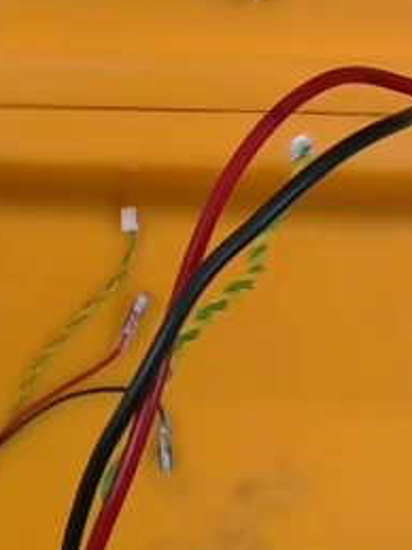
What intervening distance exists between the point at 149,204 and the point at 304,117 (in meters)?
0.079

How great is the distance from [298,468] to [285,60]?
15.0 cm

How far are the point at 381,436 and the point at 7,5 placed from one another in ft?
0.670

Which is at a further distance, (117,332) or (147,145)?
(117,332)

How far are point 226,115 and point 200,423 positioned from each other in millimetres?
121

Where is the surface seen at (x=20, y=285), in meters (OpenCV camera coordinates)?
(-0.068, 0.004, 0.302)

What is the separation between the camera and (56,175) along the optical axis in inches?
10.64

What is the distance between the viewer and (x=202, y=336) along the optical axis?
30.9 cm

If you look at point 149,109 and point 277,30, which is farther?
point 277,30

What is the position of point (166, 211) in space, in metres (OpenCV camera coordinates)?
(-0.014, -0.022, 0.305)

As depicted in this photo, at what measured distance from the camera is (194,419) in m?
0.311

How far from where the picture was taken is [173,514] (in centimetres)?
31.3

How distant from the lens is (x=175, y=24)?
0.982ft

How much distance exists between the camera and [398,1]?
11.99 inches

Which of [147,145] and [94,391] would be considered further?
[94,391]

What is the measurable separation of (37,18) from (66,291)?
0.096 m

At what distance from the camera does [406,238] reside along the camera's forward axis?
31.2 centimetres

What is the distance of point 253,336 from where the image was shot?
1.017 ft

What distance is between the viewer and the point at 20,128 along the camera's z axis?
236 mm

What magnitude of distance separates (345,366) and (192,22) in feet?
0.435

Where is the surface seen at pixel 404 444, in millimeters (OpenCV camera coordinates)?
(72, 63, 318)
